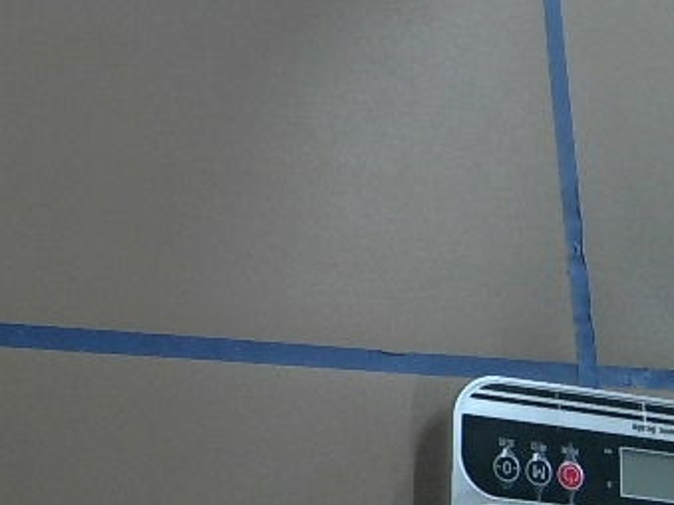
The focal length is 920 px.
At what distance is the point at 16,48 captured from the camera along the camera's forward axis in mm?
402

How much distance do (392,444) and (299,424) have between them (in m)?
0.04

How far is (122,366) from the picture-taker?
1.227 feet

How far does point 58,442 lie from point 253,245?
120 mm

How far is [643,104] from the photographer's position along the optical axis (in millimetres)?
502

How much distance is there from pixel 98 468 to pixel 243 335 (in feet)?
0.27

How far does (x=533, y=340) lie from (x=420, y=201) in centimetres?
8.3

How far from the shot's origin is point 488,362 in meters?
0.43

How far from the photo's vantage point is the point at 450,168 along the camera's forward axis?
0.45m

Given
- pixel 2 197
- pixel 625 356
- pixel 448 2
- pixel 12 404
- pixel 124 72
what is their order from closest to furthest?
pixel 12 404 < pixel 2 197 < pixel 124 72 < pixel 625 356 < pixel 448 2

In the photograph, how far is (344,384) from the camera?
0.40 m

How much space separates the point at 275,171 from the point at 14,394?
0.501 feet

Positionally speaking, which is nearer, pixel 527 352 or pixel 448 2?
pixel 527 352

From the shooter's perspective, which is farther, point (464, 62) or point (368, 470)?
point (464, 62)

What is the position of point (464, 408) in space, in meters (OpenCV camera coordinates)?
(0.053, 0.066, 0.398)

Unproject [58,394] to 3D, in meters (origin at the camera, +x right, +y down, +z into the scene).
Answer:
(-0.112, 0.057, 0.362)

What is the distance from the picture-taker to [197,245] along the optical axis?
1.315ft

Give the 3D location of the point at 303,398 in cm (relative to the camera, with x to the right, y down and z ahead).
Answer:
(-1.4, 6.3, 39.5)

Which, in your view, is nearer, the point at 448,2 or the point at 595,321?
the point at 595,321

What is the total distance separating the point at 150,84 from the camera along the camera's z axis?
1.368ft

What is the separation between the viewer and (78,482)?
1.162 ft

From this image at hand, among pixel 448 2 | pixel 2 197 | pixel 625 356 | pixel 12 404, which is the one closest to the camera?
pixel 12 404
